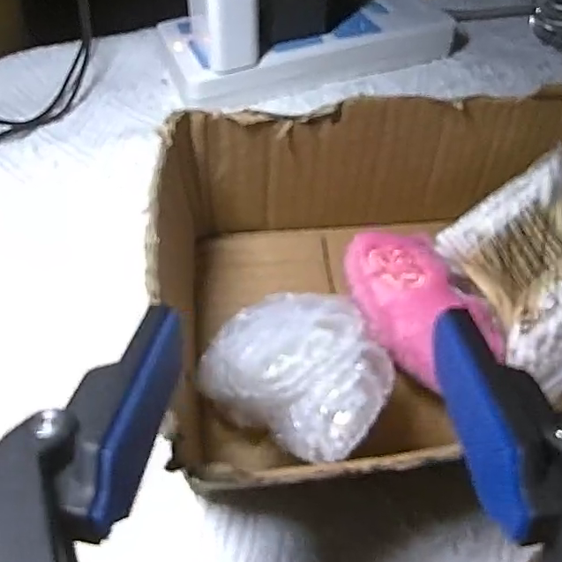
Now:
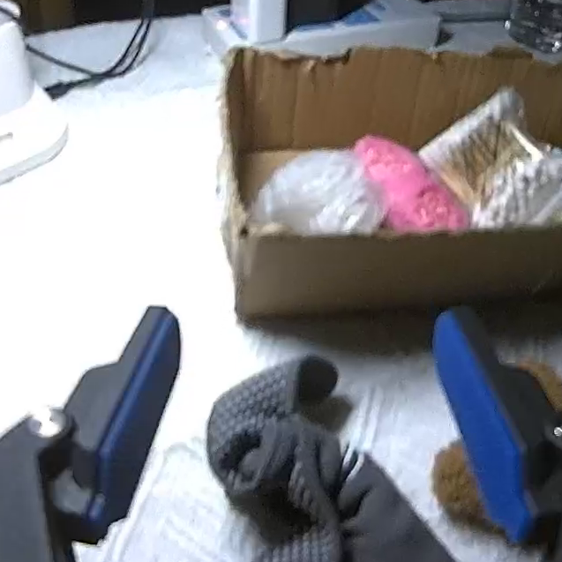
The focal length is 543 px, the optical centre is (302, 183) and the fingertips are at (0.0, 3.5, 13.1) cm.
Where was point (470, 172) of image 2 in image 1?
[507, 279]
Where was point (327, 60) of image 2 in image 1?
[310, 119]
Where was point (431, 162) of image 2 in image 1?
[454, 254]
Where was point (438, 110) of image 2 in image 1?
[462, 169]
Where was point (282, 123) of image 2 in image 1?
[252, 203]
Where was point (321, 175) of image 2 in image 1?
[298, 347]
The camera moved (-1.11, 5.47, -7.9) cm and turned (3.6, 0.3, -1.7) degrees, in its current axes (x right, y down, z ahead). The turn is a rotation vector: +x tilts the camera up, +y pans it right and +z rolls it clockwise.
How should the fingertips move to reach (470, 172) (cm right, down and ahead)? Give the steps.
Same point in image 1: (507, 279)
Lens distortion: large, but it has little effect on this depth
Corrected for the turn = (507, 279) rotated by (-3.6, -0.3, 1.7) degrees = (503, 321)
Parallax in y = 321 − 172 = 149 px
Pixels from centre = 321 − 183 = 138 px
Depth = (focal length × move down − pixels from centre × move ahead) / parallax = (543 × 5.47 − 138 × (-7.9)) / 149 = (2970.21 − (-1090.2)) / 149 = 4060.41 / 149 = 27.3 cm
Right of the camera ≈ 8.7 cm
Down from the camera ≈ -0.6 cm
From the fingertips = (right, down, depth) − fingertips = (8.7, -0.6, 27.3) − (0.0, 3.5, 13.1) = (8.7, -4.1, 14.2) cm
Would the fingertips close on that exact spot? no
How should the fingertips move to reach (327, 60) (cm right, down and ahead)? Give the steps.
Same point in image 1: (310, 119)
Lens distortion: small
Corrected for the turn = (310, 119) rotated by (-3.6, -0.3, 1.7) degrees = (309, 154)
Parallax in y = 154 − 60 = 94 px
Pixels from centre = 154 − 183 = -29 px
Depth = (focal length × move down − pixels from centre × move ahead) / parallax = (543 × 5.47 − (-29) × (-7.9)) / 94 = (2970.21 − 229.1) / 94 = 2741.11 / 94 = 29.2 cm
Right of the camera = (x − centre x) × depth / focal length = (327 − 302) × 29.2 / 543 = 1.3 cm
Down from the camera = (y − centre y) × depth / focal length = (60 − 183) × 29.2 / 543 = -6.6 cm
From the fingertips = (right, down, depth) − fingertips = (1.3, -6.6, 29.2) − (0.0, 3.5, 13.1) = (1.3, -10.1, 16.1) cm
Would the fingertips close on that exact spot? no
